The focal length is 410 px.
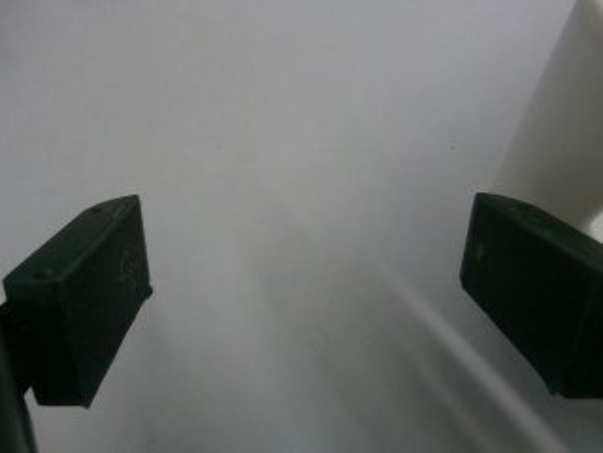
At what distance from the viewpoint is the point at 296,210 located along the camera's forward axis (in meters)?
0.149

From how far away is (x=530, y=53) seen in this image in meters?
0.168

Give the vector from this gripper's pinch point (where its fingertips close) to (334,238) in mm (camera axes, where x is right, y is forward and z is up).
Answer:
(9, 29, 4)

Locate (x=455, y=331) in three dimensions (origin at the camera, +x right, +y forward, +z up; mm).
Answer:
(45, 123, -31)

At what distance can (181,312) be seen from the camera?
5.39 inches

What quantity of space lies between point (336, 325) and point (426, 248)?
0.128ft

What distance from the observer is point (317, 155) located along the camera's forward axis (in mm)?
158

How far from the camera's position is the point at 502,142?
0.151 m

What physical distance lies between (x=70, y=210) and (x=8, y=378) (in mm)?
126

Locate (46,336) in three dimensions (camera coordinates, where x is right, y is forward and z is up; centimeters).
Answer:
(-4.3, 6.5, -1.8)

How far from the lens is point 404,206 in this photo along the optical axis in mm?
144

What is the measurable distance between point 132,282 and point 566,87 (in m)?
0.094

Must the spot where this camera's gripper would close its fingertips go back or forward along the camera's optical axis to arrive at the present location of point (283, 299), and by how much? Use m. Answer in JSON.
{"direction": "forward", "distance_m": 0.022}

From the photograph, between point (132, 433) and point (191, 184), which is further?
point (191, 184)

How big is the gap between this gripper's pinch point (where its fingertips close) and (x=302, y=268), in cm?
2.6

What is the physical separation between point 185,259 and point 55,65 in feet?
0.473

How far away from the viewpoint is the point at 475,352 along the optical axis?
120 millimetres

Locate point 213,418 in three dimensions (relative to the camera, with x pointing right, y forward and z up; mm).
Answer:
(-26, 120, -57)

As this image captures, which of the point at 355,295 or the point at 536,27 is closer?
the point at 355,295

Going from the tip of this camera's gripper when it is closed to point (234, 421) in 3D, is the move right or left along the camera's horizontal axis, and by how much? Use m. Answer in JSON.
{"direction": "left", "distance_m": 0.022}

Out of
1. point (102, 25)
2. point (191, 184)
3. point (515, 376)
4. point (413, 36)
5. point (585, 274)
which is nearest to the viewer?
point (585, 274)

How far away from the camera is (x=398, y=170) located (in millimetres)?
151

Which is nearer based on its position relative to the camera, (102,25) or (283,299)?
(283,299)

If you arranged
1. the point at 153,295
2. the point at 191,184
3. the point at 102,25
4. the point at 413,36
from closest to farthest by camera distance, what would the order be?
the point at 153,295, the point at 191,184, the point at 413,36, the point at 102,25

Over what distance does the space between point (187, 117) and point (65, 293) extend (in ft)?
0.419

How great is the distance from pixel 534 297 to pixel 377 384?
5.4 centimetres

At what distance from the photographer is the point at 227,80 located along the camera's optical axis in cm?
18.4
